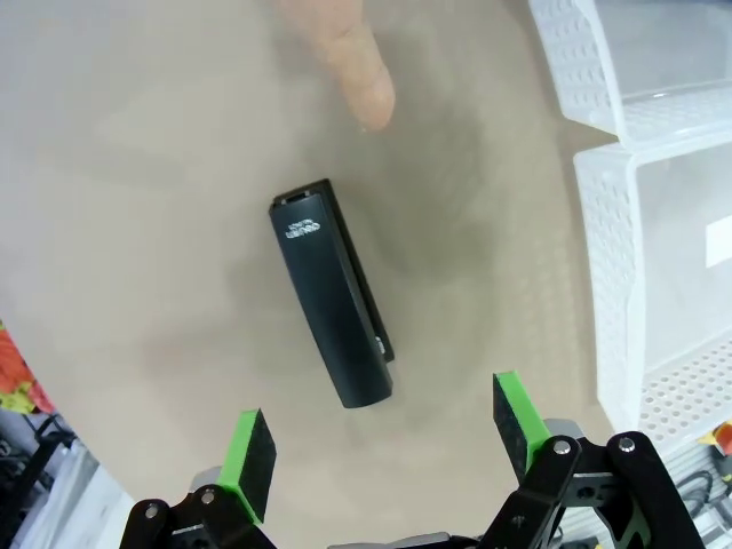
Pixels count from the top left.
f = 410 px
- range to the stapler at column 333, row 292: 19.8cm.
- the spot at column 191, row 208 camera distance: 22.4cm.
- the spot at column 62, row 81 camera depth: 18.7cm.
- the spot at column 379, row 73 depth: 19.8cm.
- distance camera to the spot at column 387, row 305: 25.1cm.
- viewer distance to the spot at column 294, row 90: 20.2cm.
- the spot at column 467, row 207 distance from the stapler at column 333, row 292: 9.2cm.
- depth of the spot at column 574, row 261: 24.2cm.
